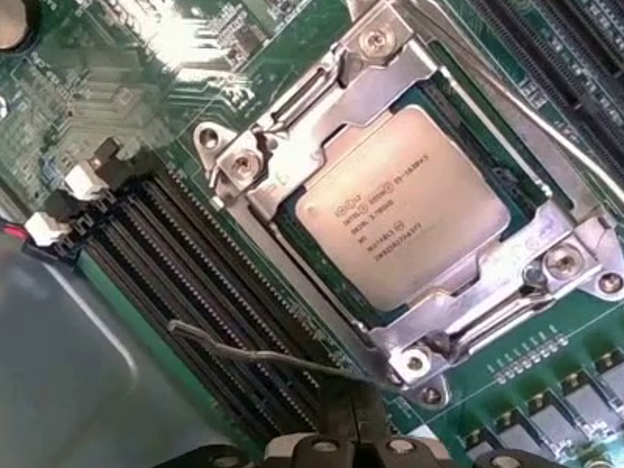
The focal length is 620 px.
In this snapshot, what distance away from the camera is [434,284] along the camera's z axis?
159mm

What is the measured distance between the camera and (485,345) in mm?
167

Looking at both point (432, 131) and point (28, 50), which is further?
point (28, 50)

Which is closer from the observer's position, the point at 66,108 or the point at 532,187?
the point at 532,187

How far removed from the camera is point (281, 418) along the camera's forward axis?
187 millimetres

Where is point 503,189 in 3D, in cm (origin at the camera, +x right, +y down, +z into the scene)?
(4.7, -1.1, 15.1)

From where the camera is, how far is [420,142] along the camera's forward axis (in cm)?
14.9

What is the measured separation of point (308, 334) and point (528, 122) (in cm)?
8.2

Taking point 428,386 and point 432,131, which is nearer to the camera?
point 432,131

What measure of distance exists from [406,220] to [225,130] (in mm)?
55

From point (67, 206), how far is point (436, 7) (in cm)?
10.8

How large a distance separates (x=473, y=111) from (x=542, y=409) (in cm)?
8.0

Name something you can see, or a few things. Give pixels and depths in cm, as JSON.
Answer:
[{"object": "cpu", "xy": [404, 209], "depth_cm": 15.4}]

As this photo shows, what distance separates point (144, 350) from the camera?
0.194m

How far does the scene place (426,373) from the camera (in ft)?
0.550

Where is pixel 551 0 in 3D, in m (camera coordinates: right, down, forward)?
(0.053, -0.052, 0.138)

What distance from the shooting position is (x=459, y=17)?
14.6cm

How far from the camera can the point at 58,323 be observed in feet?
0.579
